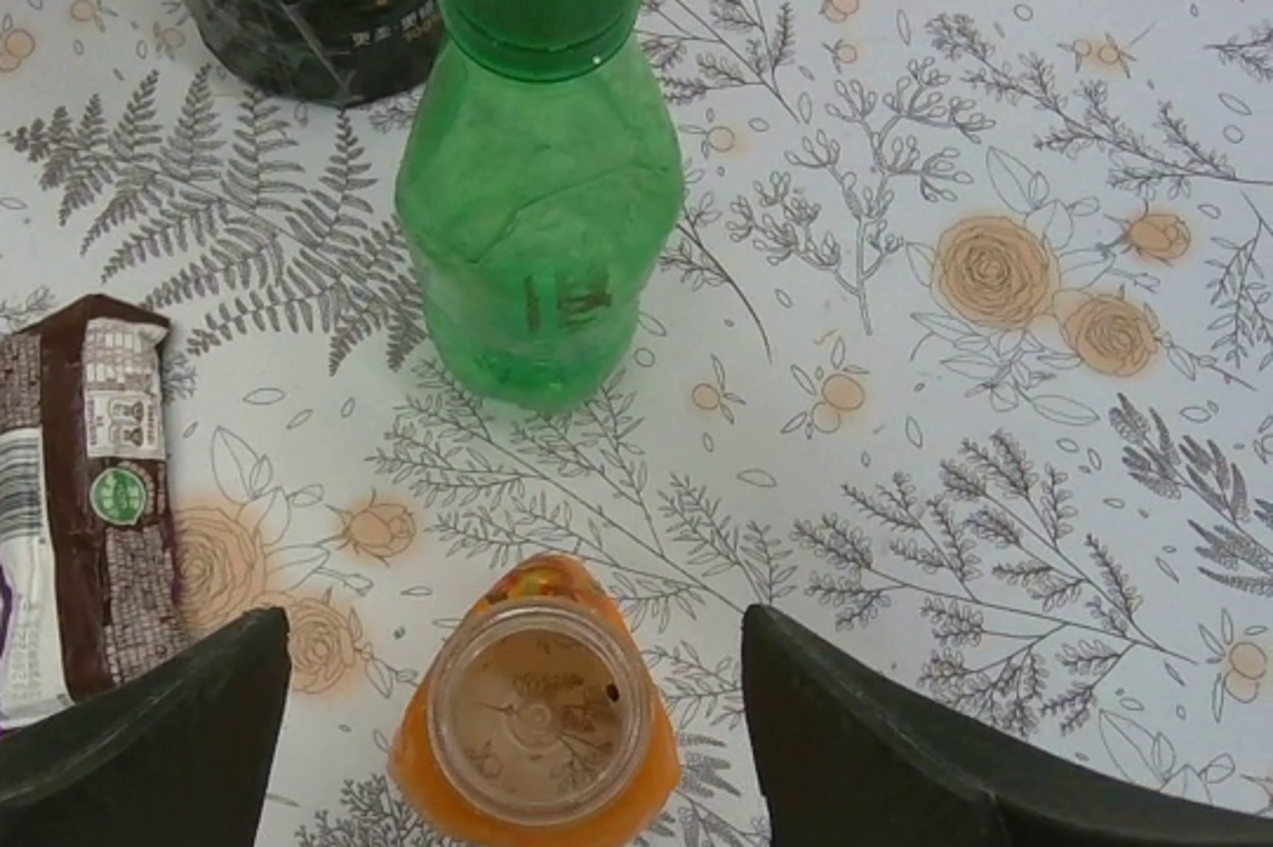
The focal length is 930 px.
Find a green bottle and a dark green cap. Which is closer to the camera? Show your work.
Green bottle: pixel (537, 194), depth: about 17.1 cm
Dark green cap: pixel (537, 8), depth: about 13.4 cm
Depths: 13.4 < 17.1
Closer: dark green cap
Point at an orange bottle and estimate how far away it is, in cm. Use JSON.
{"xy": [532, 742], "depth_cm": 16.2}
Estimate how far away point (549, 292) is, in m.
0.20
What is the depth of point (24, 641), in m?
0.25
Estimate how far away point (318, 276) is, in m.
0.29
